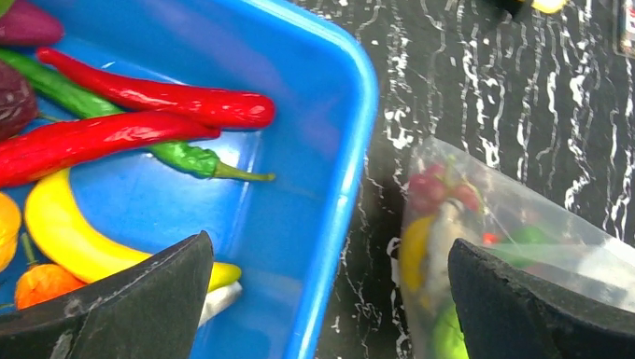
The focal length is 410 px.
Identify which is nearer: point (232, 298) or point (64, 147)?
point (64, 147)

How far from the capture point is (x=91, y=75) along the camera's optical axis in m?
0.28

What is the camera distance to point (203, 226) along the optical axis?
1.087ft

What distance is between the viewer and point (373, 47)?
16.05 inches

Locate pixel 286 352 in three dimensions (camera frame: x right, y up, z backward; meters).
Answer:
(-0.018, -0.104, -0.238)

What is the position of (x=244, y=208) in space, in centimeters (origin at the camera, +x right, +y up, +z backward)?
(-6.1, -2.5, -34.3)

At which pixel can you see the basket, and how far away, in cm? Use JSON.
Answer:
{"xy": [337, 89], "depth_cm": 26.8}

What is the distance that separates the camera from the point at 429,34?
43.6 centimetres

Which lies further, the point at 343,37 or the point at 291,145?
the point at 291,145

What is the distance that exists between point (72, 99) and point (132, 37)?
5.9 centimetres

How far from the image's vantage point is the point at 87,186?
0.30 meters

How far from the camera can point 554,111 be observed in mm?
516

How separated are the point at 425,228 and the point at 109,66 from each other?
267 mm

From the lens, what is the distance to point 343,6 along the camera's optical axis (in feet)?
1.29

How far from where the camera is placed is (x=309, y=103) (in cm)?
29.6

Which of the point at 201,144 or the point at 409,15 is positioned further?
the point at 409,15

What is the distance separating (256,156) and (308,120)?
0.07 metres

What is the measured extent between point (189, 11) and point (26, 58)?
0.12 m
